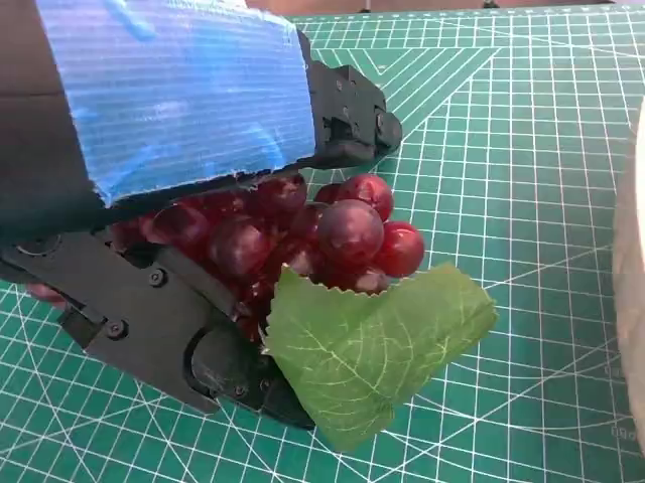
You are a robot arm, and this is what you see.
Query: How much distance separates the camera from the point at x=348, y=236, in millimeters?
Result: Depth: 107 mm.
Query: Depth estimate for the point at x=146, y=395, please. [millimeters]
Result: Roughly 140 mm from the viewpoint.
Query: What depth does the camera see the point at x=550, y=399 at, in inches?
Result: Its depth is about 4.6 in.
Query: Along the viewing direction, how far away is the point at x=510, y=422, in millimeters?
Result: Looks like 116 mm.
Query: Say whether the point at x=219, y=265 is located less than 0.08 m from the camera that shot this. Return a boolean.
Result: False
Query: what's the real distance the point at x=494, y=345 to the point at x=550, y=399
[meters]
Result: Straight line: 0.022 m.
